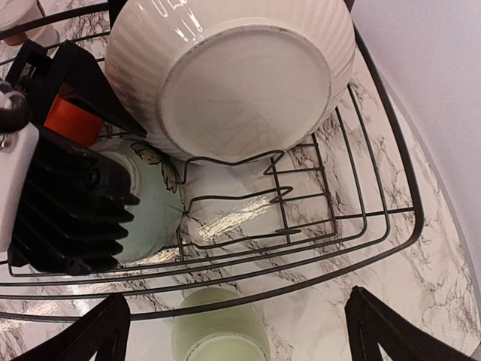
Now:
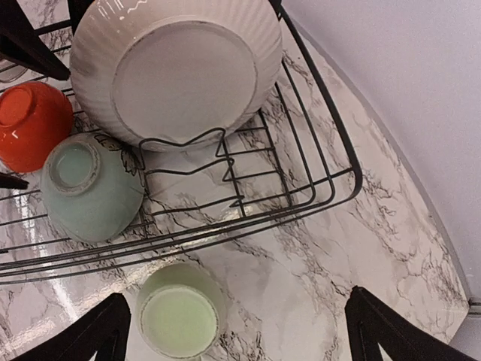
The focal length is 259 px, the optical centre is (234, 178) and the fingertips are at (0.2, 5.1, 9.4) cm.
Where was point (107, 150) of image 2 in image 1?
[146, 163]
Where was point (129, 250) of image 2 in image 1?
[162, 271]
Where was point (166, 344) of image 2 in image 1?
out of view
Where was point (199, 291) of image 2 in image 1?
[251, 338]
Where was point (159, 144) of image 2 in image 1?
[209, 162]
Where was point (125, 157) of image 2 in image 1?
[166, 172]
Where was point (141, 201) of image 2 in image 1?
[180, 219]
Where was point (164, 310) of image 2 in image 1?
[213, 355]
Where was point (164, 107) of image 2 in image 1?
[221, 123]
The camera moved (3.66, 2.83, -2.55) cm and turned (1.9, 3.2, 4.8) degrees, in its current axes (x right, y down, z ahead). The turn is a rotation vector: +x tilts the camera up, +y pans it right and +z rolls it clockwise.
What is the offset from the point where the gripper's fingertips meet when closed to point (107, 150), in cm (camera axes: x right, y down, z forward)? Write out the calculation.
Match in image 1: (146, 163)
Lens distortion: too large to triangulate
Depth ≈ 22.0 cm
Right of the camera ≈ -11.9 cm
Down from the camera ≈ -2.6 cm
Offset = (right, down, depth) − fingertips = (-11.9, -2.6, 22.0) − (0.2, 5.1, 9.4) = (-12.1, -7.7, 12.6) cm
Would closing now pinch that exact spot? no
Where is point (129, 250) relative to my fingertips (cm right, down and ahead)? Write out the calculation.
Match in image 1: (162, 271)
Lens distortion: noticeable, but triangulation still works here
Without the rotation = (162, 271) rotated by (-1.9, -3.2, -4.8) degrees = (154, 289)
Parallax in y = 289 − 250 = 39 px
Pixels from centre = 289 − 178 = 111 px
Depth = (focal length × move down − pixels from centre × move ahead) / parallax = (259 × 2.83 − 111 × (-2.55)) / 39 = (732.97 − (-283.05)) / 39 = 1016.02 / 39 = 26.1 cm
Right of the camera ≈ -11.6 cm
Down from the camera ≈ 7.9 cm
Offset = (right, down, depth) − fingertips = (-11.6, 7.9, 26.1) − (0.2, 5.1, 9.4) = (-11.8, 2.8, 16.7) cm
Would closing now pinch that exact spot? no
